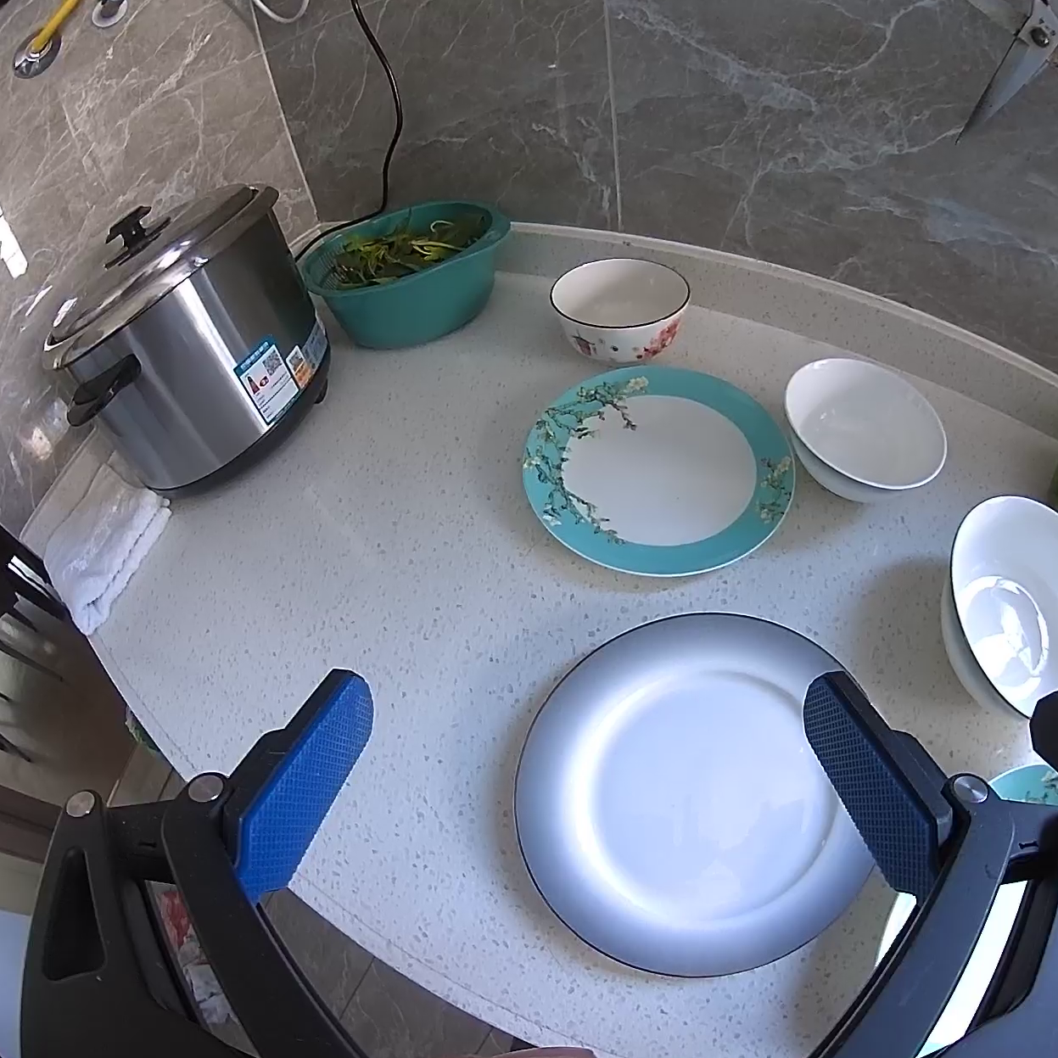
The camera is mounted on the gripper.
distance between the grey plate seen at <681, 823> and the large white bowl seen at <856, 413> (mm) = 297
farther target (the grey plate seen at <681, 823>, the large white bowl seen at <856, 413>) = large white bowl
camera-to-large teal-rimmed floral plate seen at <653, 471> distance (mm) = 355
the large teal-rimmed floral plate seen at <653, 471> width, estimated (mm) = 182
